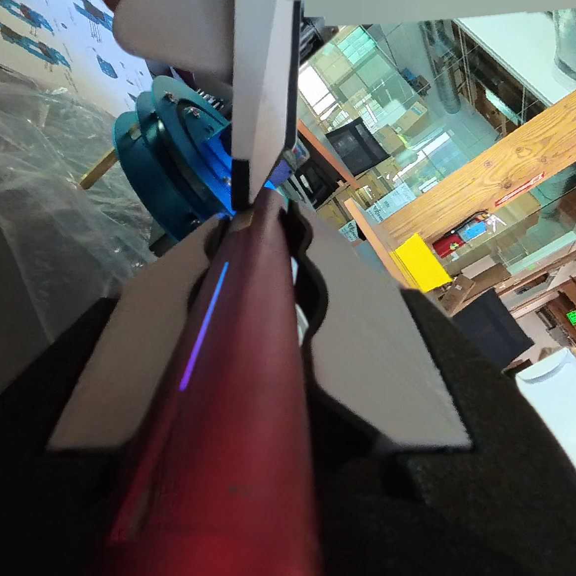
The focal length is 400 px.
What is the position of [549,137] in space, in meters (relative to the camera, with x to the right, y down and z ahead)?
(1.478, -0.879, 2.325)

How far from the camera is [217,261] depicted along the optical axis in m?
0.098

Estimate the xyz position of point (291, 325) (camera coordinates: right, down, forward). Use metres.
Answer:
(0.000, 0.007, 0.077)

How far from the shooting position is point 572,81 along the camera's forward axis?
3539mm

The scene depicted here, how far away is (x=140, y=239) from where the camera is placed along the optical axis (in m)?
0.235

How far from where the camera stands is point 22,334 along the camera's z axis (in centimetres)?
14.3

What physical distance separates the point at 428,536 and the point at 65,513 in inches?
1.86

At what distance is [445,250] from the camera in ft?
8.647

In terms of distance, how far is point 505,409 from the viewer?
0.073 metres

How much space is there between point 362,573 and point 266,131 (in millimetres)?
109

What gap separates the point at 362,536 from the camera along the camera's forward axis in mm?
53

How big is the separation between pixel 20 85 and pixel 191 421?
0.851 ft

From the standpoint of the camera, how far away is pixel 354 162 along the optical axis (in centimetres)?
266.6

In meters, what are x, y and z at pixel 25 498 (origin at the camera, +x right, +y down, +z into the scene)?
(-0.037, 0.029, 0.057)

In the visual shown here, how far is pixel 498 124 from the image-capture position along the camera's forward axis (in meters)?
4.574
